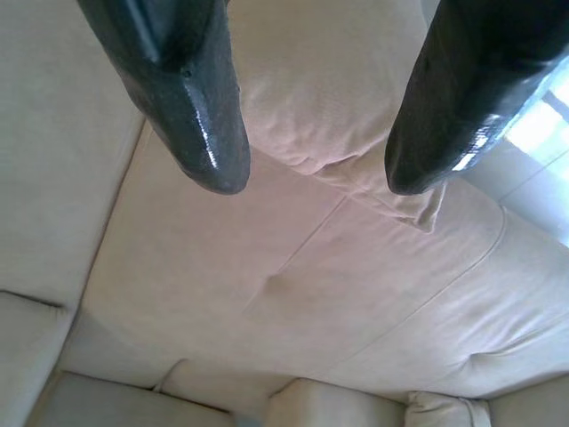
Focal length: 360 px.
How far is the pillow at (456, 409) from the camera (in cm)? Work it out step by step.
True size ≈ 20.3 cm
Endpoints: (406, 409), (488, 409)
Apparent size = 488 − 406 = 82 px
Depth = focal length × true size ÷ apparent size = 360 × 20.3 ÷ 82 = 89.1 cm
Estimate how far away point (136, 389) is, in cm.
93.5
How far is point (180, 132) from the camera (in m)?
0.07
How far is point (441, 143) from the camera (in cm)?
7.3
